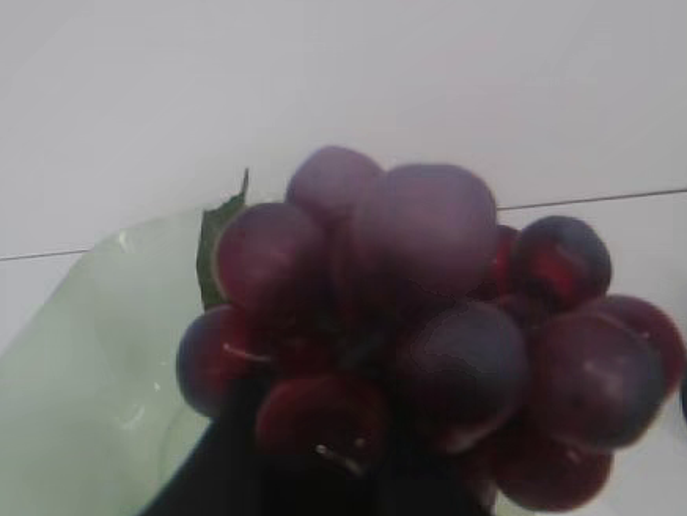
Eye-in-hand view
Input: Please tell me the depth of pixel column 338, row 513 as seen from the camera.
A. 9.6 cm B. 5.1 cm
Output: A
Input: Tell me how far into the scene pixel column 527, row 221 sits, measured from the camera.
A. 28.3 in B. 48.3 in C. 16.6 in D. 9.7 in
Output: C
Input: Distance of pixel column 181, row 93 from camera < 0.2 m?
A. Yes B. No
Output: B
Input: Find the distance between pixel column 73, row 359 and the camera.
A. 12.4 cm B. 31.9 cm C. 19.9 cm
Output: B
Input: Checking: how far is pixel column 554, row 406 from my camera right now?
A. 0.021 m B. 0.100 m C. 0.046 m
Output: B
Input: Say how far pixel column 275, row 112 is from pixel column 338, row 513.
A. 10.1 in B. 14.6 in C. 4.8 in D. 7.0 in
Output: B
